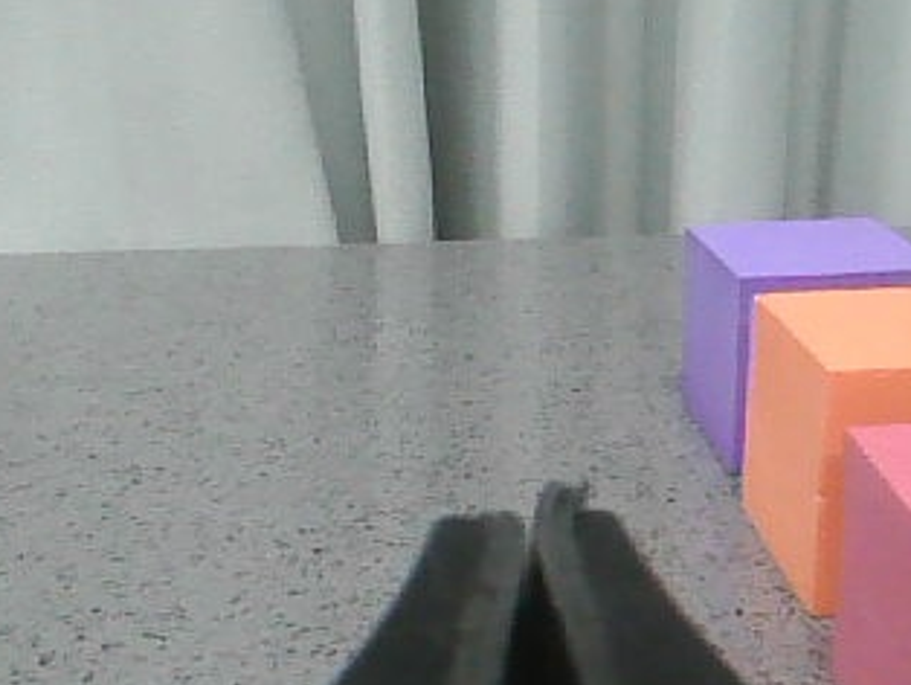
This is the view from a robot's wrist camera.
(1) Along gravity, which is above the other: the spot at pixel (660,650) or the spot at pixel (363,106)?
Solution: The spot at pixel (660,650)
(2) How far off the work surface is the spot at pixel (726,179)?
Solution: ~2.6 cm
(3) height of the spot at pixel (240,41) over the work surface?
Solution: ~9.4 cm
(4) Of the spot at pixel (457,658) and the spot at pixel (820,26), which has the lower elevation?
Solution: The spot at pixel (820,26)
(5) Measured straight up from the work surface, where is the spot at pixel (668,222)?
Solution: ~0.0 cm
